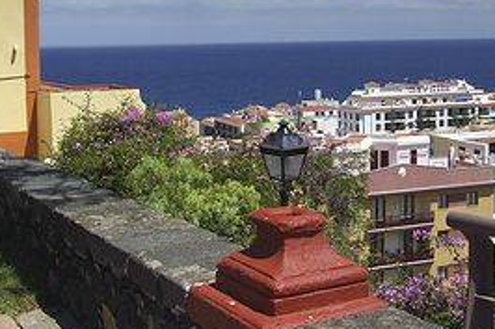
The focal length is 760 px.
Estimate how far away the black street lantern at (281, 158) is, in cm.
317.2
